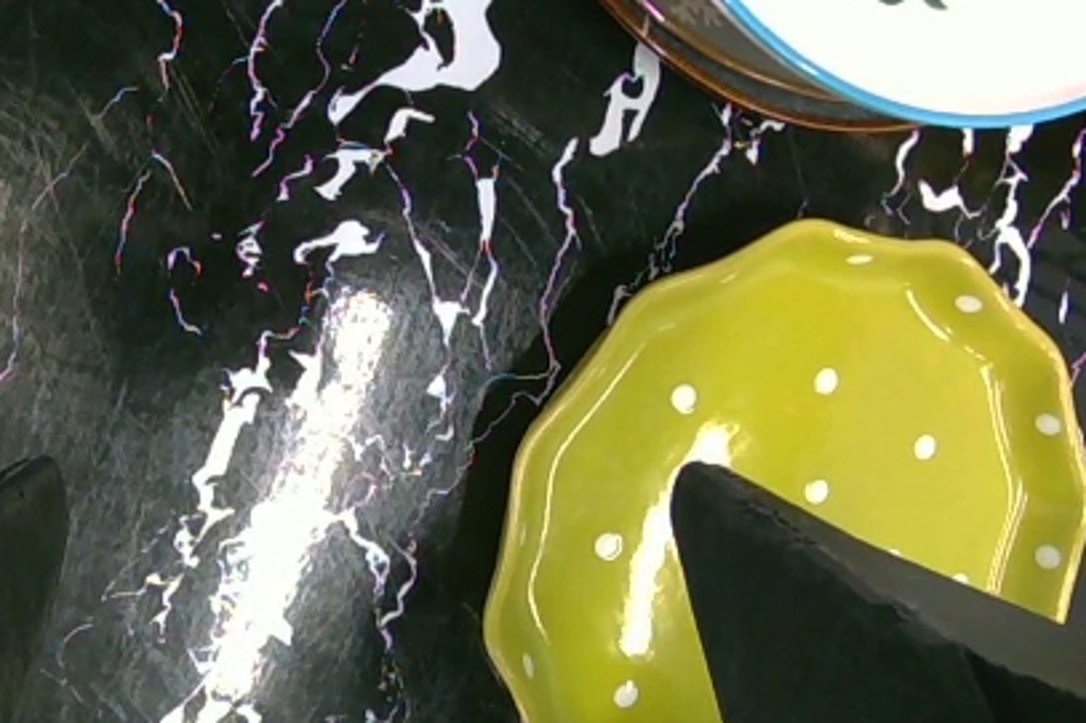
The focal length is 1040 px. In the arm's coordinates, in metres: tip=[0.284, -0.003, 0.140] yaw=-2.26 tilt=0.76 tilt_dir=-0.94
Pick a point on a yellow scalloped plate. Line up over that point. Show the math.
Yellow scalloped plate: pixel (847, 366)
Going straight down, the gripper lands at: (264, 360)
Gap right in the picture ≈ 0.171 m
Gap up in the picture ≈ -0.003 m
Picture right, in the arm's axes = (cos(yaw), sin(yaw)) = (cos(-2.26), sin(-2.26)) = (-0.636, -0.772)
Picture up, in the arm's axes = (-sin(yaw), cos(yaw)) = (0.772, -0.636)
Move = gap right · picture right + gap up · picture up = 0.171 · (-0.636, -0.772) + (-0.003) · (0.772, -0.636) = (-0.111, -0.130) m
Goal = tip + move = (0.284, -0.003) + (-0.111, -0.130) = (0.173, -0.133) m
Distance to move = √((-0.111)² + (-0.130)²) = 0.171 m
Lined up already (within 0.02 m)? 0.171 ≥ 0.02, so no
